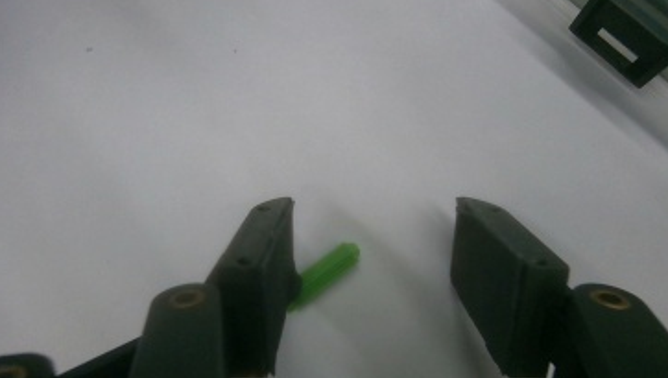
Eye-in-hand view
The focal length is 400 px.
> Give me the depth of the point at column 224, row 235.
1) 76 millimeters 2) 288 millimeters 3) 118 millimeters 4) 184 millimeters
3
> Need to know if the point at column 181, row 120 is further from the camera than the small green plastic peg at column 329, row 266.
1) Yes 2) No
1
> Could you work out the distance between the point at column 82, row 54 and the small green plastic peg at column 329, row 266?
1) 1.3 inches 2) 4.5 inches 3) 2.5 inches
2
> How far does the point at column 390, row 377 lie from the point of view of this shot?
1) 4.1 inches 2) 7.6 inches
1
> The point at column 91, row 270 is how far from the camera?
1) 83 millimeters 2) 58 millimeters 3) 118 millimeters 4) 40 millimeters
3
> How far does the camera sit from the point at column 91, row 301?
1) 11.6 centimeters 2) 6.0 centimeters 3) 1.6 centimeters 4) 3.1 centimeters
1
